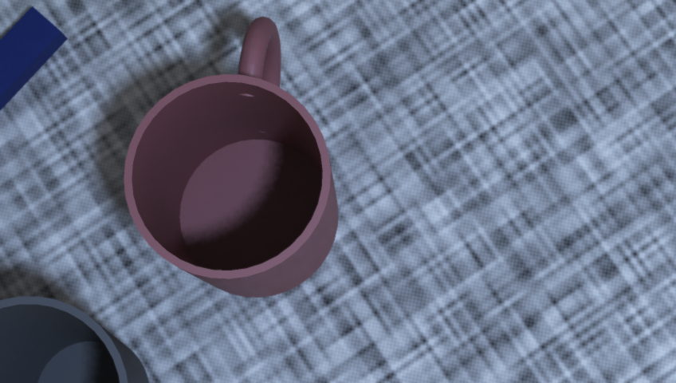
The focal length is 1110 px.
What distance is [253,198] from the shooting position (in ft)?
1.708

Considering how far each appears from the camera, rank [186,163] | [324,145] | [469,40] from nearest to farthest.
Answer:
1. [324,145]
2. [186,163]
3. [469,40]

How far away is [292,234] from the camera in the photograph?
517 millimetres

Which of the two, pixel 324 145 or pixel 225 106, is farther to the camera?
pixel 225 106

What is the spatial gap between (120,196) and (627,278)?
240mm

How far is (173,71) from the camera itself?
1.756 ft

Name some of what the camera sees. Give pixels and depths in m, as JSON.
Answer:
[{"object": "mug", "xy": [235, 177], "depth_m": 0.522}]

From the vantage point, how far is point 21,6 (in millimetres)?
542

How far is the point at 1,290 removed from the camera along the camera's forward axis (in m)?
0.521

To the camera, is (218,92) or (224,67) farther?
(224,67)

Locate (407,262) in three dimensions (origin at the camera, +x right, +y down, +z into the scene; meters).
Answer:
(0.032, 0.033, 0.518)

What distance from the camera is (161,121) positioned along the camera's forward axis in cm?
42.9

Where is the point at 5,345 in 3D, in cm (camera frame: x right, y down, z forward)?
(-13.7, 6.4, 46.1)

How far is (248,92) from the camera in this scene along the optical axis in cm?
43.2

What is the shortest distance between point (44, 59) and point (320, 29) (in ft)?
0.437

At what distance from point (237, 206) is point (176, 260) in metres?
0.113

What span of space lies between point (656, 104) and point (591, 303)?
99 mm

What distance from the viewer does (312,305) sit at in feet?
1.693
